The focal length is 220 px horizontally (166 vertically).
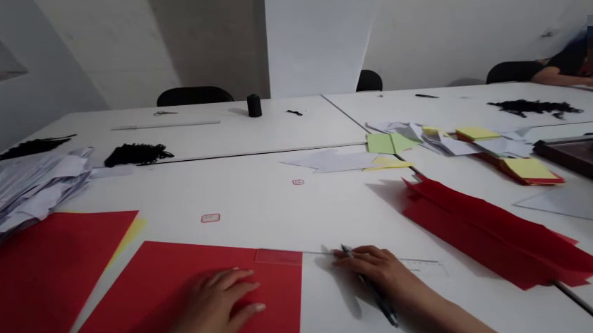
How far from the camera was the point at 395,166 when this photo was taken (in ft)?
2.096

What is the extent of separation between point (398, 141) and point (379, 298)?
1.963ft

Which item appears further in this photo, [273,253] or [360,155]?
[360,155]

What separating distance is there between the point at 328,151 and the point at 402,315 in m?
0.503

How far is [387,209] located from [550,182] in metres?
0.437

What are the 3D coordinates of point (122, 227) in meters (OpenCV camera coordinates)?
(-0.352, 0.162, 0.420)

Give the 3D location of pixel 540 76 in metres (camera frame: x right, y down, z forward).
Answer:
(1.410, -0.692, 1.430)

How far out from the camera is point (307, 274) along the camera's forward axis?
36.1 cm

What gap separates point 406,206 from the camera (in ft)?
1.623

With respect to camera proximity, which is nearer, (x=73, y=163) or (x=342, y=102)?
(x=73, y=163)

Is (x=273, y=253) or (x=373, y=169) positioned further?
(x=373, y=169)

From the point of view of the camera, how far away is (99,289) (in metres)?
0.320

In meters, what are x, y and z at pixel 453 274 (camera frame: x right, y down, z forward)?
(0.251, 0.231, 0.375)

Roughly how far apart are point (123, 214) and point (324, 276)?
0.431 metres

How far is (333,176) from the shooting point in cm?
59.5

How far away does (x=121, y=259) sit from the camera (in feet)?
1.195

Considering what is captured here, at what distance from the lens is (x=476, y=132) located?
73.3cm

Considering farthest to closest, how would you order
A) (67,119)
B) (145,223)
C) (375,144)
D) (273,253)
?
1. (67,119)
2. (375,144)
3. (145,223)
4. (273,253)

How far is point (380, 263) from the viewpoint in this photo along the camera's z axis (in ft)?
1.090

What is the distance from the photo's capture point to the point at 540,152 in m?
0.671

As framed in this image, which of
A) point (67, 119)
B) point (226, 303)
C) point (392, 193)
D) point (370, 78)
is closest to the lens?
point (226, 303)

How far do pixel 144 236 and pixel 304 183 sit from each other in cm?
37.5

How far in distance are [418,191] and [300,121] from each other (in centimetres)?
54.6
